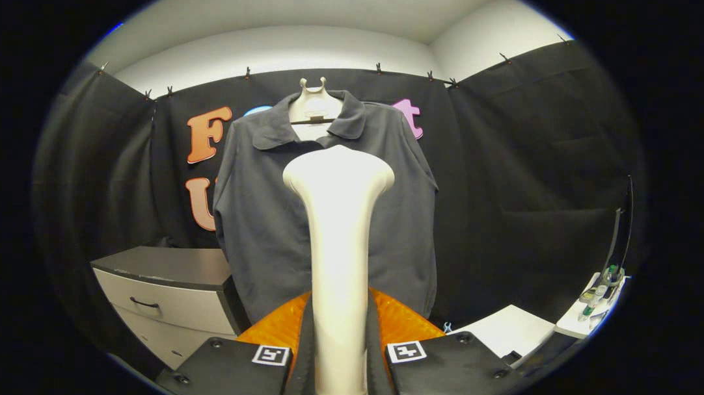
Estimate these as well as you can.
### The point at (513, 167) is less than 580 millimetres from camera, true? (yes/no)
no

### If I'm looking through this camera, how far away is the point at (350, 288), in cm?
approximately 11.1 centimetres

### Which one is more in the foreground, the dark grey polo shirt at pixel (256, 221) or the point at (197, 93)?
the dark grey polo shirt at pixel (256, 221)

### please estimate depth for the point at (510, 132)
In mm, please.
approximately 940 millimetres

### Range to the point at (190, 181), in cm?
approximately 92.4 centimetres

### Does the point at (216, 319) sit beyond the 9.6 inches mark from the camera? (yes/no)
yes

